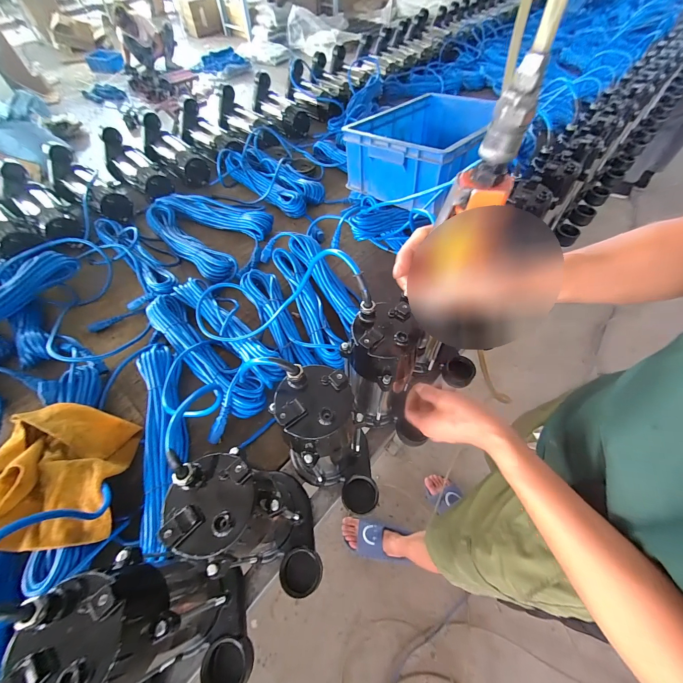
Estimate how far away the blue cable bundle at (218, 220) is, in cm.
81.9
